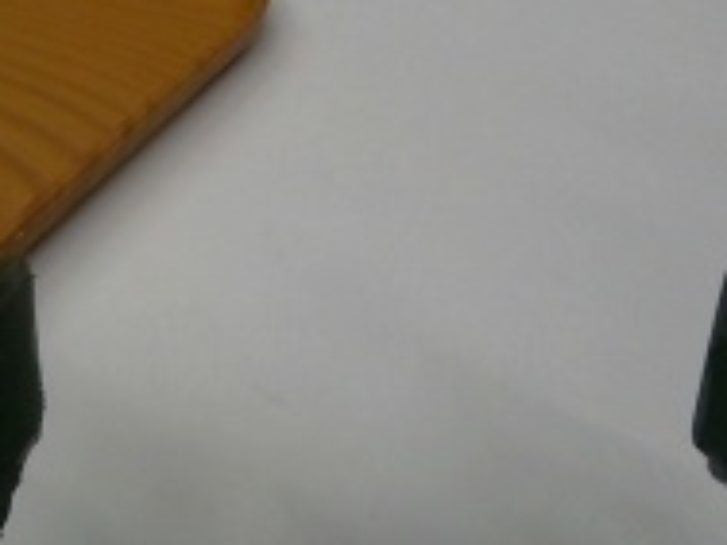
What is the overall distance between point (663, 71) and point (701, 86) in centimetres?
1.1

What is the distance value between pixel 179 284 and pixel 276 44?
0.09 m

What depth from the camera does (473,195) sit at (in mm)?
208

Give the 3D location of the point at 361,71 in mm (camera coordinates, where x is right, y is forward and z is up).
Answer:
(-1, 236, 56)

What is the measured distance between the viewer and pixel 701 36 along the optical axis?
0.873 feet

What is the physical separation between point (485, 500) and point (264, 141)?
0.344ft

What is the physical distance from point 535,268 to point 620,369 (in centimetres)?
3.0

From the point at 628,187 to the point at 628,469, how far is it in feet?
0.26

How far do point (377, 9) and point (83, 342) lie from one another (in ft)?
0.47

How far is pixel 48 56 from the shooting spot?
22.2 centimetres

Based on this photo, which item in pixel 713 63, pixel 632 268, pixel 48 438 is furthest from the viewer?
pixel 713 63

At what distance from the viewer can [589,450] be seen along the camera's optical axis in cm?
16.6

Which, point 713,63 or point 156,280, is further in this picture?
point 713,63

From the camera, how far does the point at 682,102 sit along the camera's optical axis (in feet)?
0.80

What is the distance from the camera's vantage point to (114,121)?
207 millimetres

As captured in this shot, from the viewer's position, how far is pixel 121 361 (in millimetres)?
164

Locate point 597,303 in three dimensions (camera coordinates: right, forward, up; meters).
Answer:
(0.051, 0.190, -0.007)

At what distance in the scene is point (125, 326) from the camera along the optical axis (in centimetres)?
17.0

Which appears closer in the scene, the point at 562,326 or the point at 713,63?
the point at 562,326

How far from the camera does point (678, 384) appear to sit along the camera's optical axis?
0.585 ft

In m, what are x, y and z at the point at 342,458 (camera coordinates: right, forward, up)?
(-0.004, 0.157, -0.035)

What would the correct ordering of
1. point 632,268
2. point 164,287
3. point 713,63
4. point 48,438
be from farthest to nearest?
point 713,63 → point 632,268 → point 164,287 → point 48,438
